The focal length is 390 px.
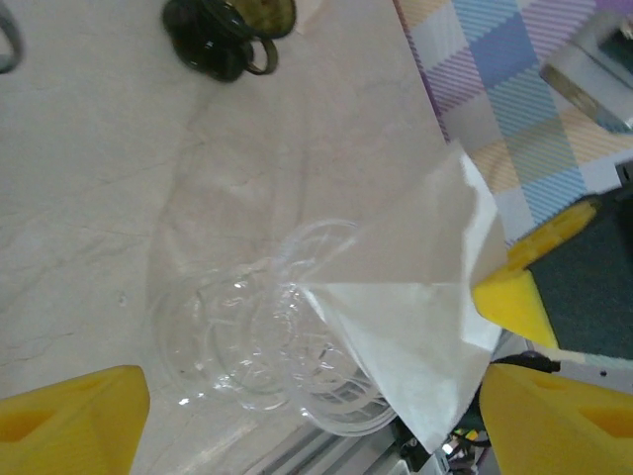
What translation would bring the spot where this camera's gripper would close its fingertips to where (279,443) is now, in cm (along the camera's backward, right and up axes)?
(-24.2, -2.8, -14.3)

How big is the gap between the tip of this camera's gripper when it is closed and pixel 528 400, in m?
0.045

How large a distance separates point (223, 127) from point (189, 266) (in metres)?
0.146

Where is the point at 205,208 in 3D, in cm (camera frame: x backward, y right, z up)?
(-34.7, -9.4, 2.7)

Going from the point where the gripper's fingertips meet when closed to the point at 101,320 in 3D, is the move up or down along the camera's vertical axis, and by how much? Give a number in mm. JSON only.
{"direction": "down", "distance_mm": 22}

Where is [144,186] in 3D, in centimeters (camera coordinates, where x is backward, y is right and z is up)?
(-31.6, -13.5, 4.3)

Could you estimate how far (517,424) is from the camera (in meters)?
0.078

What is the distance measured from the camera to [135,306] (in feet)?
0.946

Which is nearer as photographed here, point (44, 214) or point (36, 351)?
point (36, 351)

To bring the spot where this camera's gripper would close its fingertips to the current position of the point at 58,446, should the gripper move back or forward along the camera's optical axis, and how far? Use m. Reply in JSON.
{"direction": "back", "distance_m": 0.031}

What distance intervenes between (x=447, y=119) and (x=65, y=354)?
705 mm

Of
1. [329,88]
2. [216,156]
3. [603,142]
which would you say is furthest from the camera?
[603,142]

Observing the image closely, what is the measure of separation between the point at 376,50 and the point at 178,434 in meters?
0.585

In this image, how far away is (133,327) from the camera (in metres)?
0.284

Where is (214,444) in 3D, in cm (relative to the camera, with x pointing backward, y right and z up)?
(-30.0, -7.5, -16.0)

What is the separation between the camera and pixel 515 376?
0.264 feet

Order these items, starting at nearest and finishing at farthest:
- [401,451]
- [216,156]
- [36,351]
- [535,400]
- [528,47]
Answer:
[535,400] → [36,351] → [216,156] → [401,451] → [528,47]

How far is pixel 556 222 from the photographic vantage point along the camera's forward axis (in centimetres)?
17.1

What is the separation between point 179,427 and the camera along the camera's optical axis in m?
0.287

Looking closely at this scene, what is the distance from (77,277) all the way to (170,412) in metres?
0.118

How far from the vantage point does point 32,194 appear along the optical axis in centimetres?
26.3

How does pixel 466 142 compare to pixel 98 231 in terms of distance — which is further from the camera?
pixel 466 142

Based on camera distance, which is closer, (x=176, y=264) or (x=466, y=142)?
(x=176, y=264)

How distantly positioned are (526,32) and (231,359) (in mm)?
662

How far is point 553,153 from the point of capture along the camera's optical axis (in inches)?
24.56

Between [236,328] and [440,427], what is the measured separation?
0.653ft

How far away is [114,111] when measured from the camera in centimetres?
31.4
